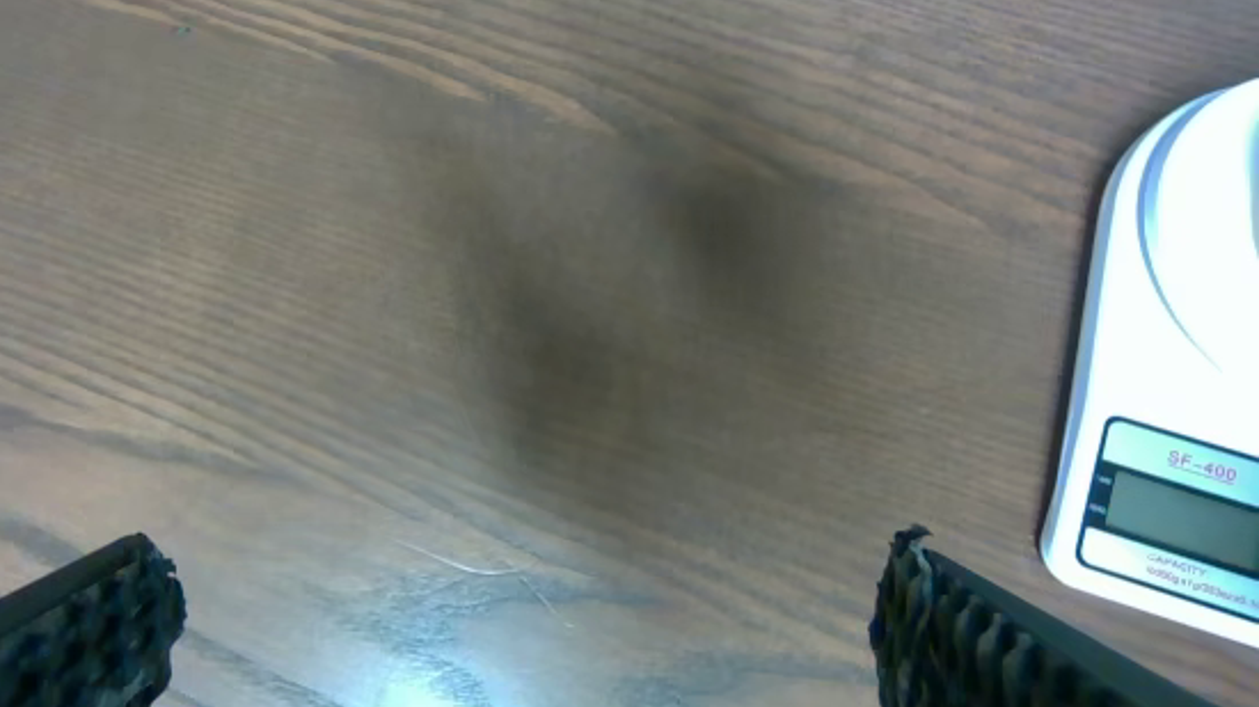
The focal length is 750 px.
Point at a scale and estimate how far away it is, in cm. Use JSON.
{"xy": [1150, 538], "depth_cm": 25.8}
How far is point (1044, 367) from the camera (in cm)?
29.3
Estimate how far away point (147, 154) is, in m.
0.336
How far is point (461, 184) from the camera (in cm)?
32.6
